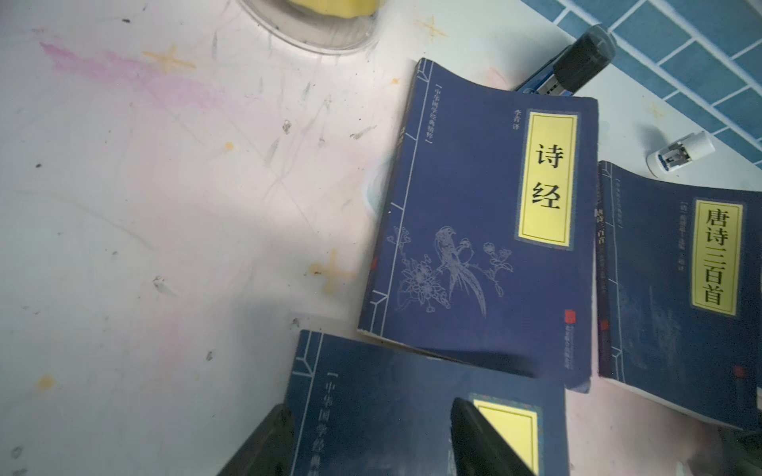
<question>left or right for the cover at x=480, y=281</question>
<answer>right</answer>
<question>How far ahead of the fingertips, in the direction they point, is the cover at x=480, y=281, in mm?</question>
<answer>around 69 millimetres</answer>
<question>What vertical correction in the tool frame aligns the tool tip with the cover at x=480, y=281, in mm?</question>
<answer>4 millimetres up</answer>
